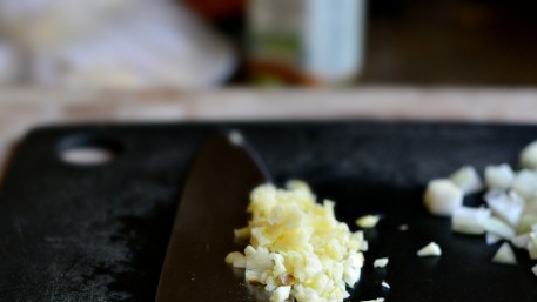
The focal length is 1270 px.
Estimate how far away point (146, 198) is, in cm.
46.8
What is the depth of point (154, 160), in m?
0.493
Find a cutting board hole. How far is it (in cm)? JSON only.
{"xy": [89, 151], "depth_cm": 51.1}
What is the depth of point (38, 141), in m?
0.504
